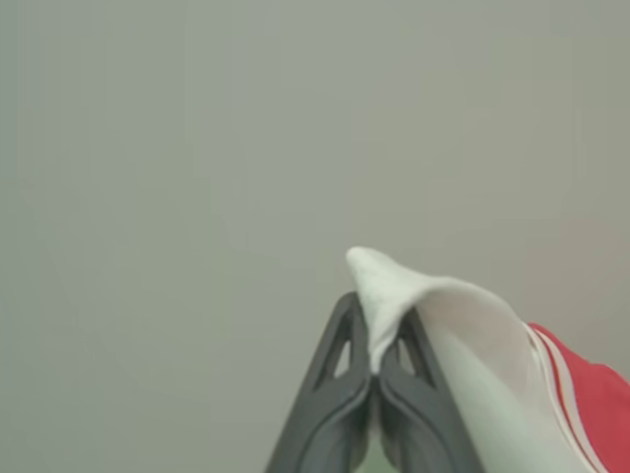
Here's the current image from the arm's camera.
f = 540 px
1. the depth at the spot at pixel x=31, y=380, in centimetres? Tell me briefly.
From where the picture was taken, the spot at pixel x=31, y=380 is about 36.7 cm away.
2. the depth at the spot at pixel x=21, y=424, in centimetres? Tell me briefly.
From where the picture was taken, the spot at pixel x=21, y=424 is about 36.8 cm away.
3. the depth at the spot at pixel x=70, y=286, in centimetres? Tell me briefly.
From where the picture was taken, the spot at pixel x=70, y=286 is about 36.4 cm away.
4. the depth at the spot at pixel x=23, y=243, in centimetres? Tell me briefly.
From where the picture was taken, the spot at pixel x=23, y=243 is about 35.9 cm away.
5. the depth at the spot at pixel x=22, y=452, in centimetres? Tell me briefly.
From where the picture was taken, the spot at pixel x=22, y=452 is about 37.0 cm away.
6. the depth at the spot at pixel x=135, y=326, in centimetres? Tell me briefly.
From where the picture was taken, the spot at pixel x=135, y=326 is about 37.1 cm away.
